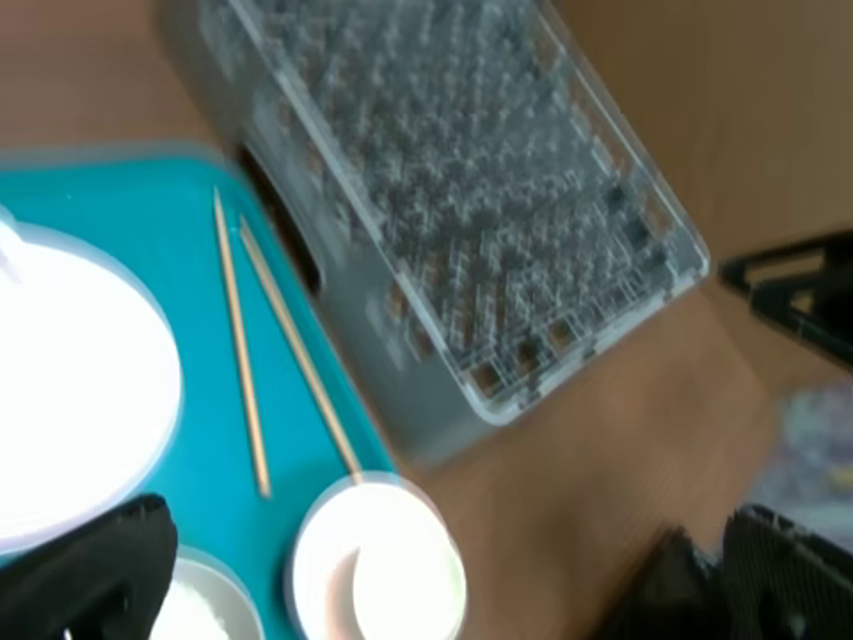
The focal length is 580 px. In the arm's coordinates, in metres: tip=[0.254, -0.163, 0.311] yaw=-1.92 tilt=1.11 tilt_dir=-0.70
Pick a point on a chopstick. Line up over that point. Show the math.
Chopstick: pixel (223, 230)
Where the gripper would land: (119, 624)
Gap right in the image ≈ -0.002 m
Gap up in the image ≈ 0.282 m
Image right, in the arm's axes = (cos(yaw), sin(yaw)) = (cos(-1.92), sin(-1.92)) = (-0.342, -0.940)
Image up, in the arm's axes = (-sin(yaw), cos(yaw)) = (0.940, -0.342)
Move = gap right · image right + gap up · image up = -0.002 · (-0.342, -0.940) + 0.282 · (0.940, -0.342) = (0.266, -0.095) m
Goal = tip + move = (0.254, -0.163) + (0.266, -0.095) = (0.520, -0.258) m
Distance to move = √(0.266² + (-0.095)²) = 0.282 m
Lined up to begin with (within 0.02 m)? 0.282 ≥ 0.02, so no
